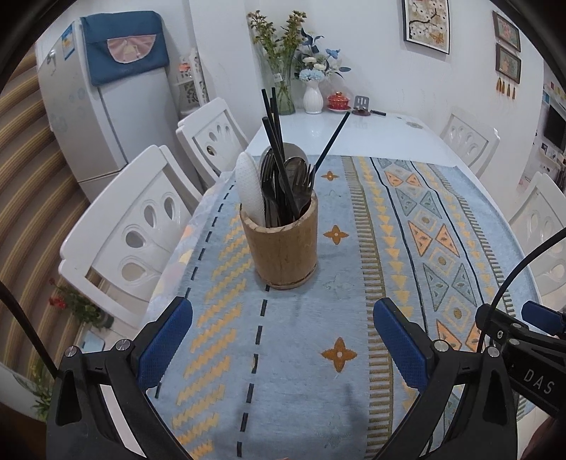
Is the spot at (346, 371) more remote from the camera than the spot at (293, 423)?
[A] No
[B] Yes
B

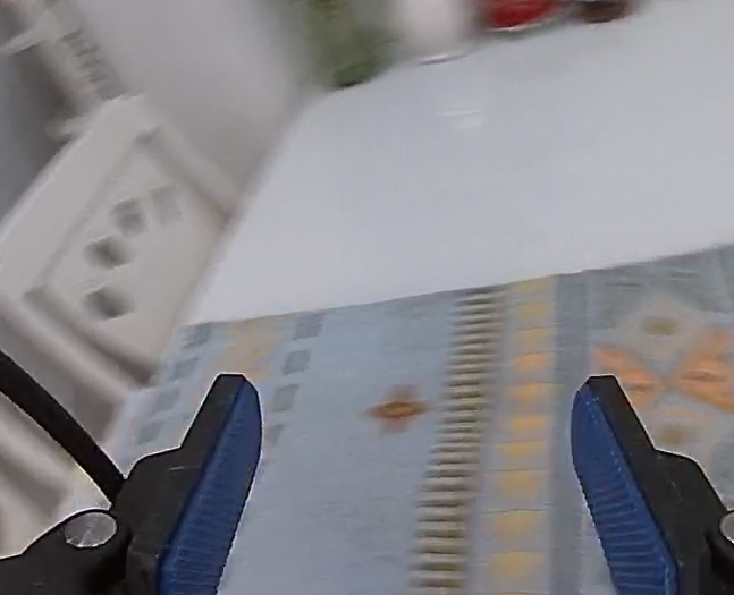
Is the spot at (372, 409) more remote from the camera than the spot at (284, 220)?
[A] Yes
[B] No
B

